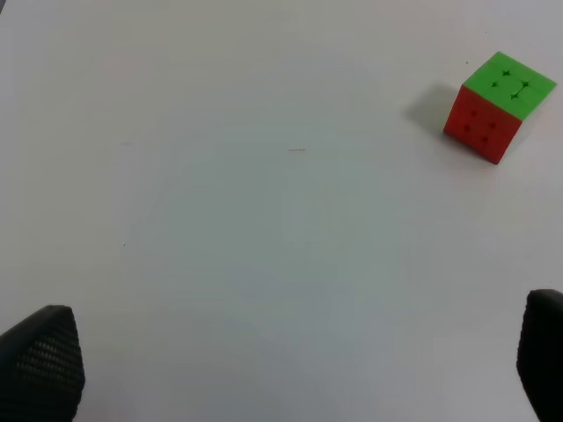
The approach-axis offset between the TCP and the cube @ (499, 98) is 30.2 centimeters.
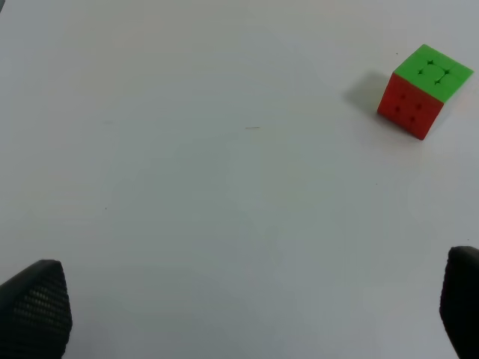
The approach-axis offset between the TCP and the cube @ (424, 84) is 30.3 centimeters.
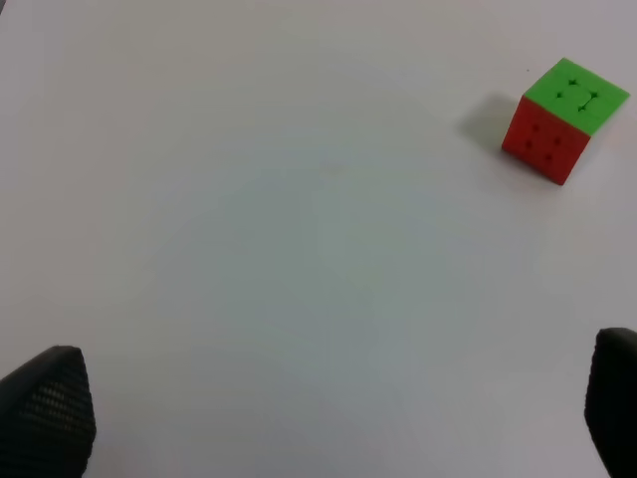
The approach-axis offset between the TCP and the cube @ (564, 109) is 30.4 centimeters.
